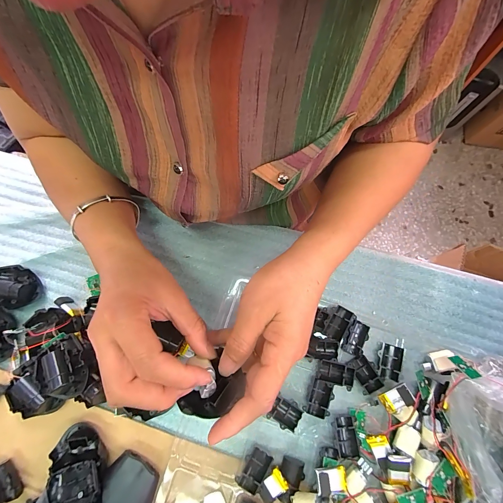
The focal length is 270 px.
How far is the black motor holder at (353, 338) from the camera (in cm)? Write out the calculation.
Edges: (363, 323), (348, 354)
True size ≈ 3.9 cm
Apparent size = sqrt((363 - 348)^2 + (354 - 323)^2) = 34 px
Depth = focal length * true size / apparent size = 270 * 3.9 / 34 = 31.0 cm
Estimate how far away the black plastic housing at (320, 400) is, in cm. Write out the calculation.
Edges: (324, 380), (312, 415)
True size ≈ 4.0 cm
Apparent size = sqrt((324 - 312)^2 + (415 - 380)^2) = 37 px
Depth = focal length * true size / apparent size = 270 * 4.0 / 37 = 29.2 cm
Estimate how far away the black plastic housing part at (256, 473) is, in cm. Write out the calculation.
Edges: (264, 451), (243, 489)
True size ≈ 4.5 cm
Apparent size = sqrt((264 - 243)^2 + (489 - 451)^2) = 43 px
Depth = focal length * true size / apparent size = 270 * 4.5 / 43 = 28.3 cm
